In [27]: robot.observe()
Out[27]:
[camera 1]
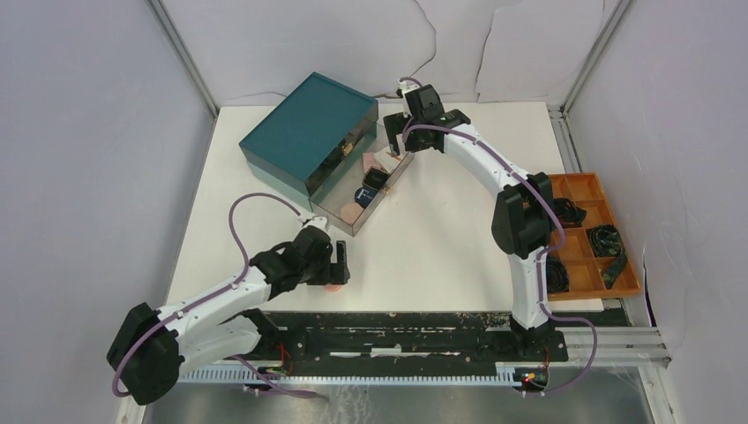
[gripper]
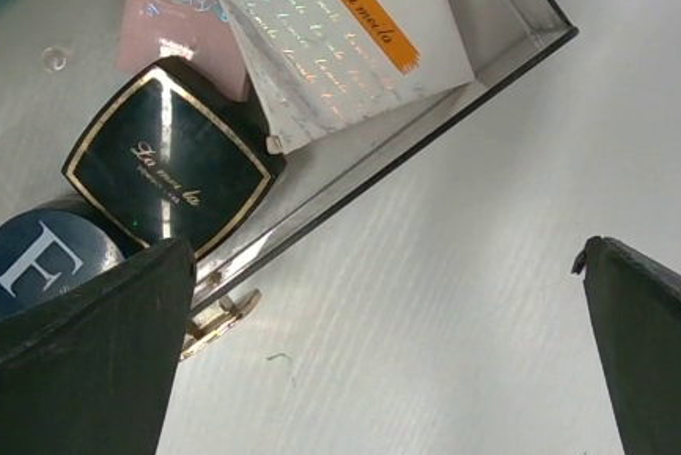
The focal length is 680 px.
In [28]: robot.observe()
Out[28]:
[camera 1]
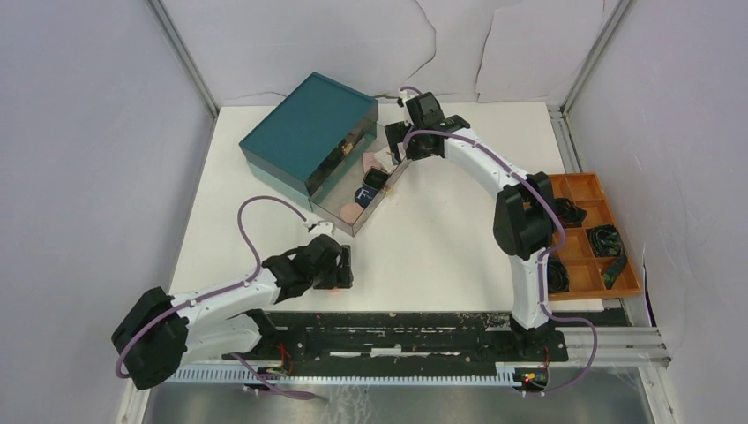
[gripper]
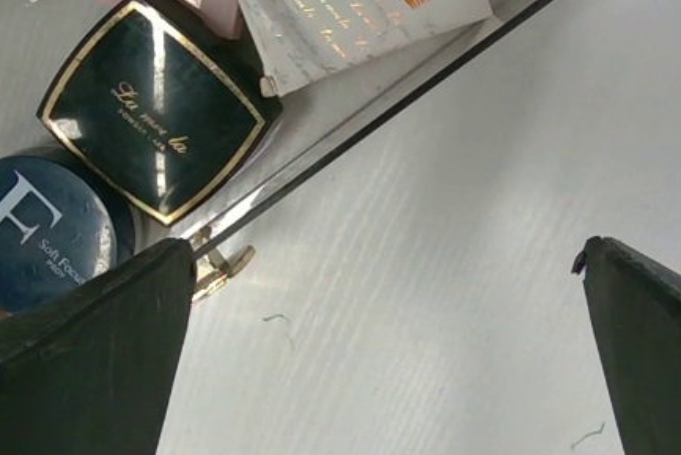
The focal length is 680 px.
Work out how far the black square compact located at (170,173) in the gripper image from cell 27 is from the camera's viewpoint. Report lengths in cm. about 25.5 centimeters
